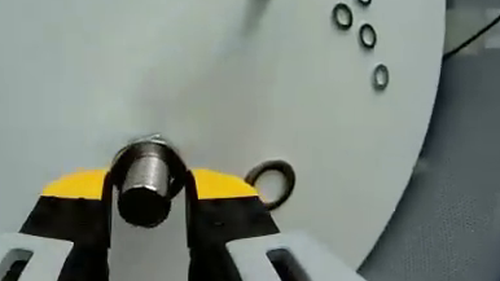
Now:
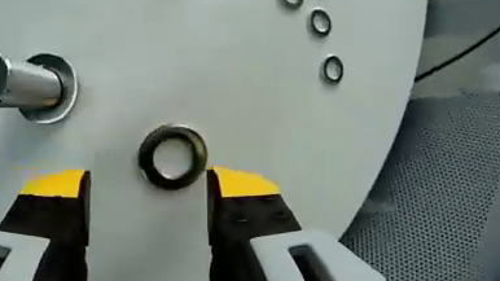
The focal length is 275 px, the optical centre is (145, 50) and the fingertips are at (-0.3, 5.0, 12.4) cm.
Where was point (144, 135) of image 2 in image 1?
[246, 174]
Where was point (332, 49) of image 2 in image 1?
[379, 58]
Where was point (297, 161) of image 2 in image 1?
[360, 161]
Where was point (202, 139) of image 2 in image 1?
[292, 165]
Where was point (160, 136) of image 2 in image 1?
[261, 169]
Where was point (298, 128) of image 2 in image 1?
[359, 135]
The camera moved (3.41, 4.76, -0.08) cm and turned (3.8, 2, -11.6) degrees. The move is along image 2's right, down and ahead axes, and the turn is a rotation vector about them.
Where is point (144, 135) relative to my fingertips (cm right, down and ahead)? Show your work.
Same point in image 1: (246, 174)
Lens distortion: too large to triangulate
Depth ≈ 13.8 cm
Right of the camera = (x - centre x) * depth / focal length = (144 - 145) * 13.8 / 275 = -0.1 cm
Down from the camera = (y - centre y) * depth / focal length = (135 - 50) * 13.8 / 275 = 4.3 cm
Offset = (right, down, depth) - fingertips = (-0.1, 4.3, 13.8) - (-0.3, 5.0, 12.4) = (0.2, -0.7, 1.4) cm
Is that point where the fingertips would close? maybe
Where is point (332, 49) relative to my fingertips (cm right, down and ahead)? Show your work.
Same point in image 1: (379, 58)
Lens distortion: too large to triangulate
Depth ≈ 14.6 cm
Right of the camera ≈ 11.8 cm
Down from the camera ≈ -0.1 cm
Offset = (right, down, depth) - fingertips = (11.8, -0.1, 14.6) - (-0.3, 5.0, 12.4) = (12.1, -5.1, 2.2) cm
Is that point where the fingertips would close? no
